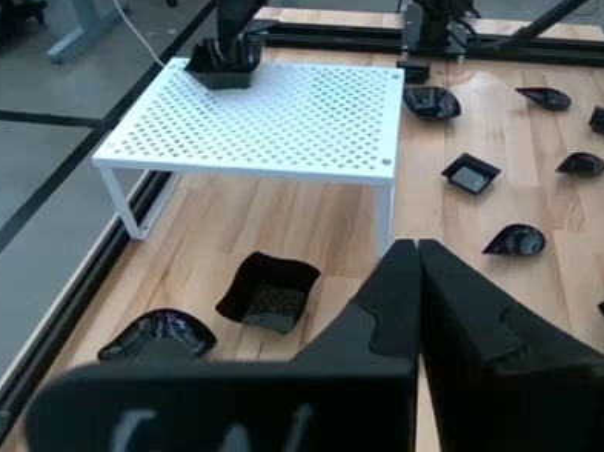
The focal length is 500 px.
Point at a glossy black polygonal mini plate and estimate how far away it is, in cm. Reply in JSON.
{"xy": [166, 337], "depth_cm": 48.3}
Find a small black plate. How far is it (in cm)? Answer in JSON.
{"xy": [471, 174], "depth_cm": 70.0}
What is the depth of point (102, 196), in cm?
185.6
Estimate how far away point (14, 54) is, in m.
2.649
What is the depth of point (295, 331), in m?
0.522
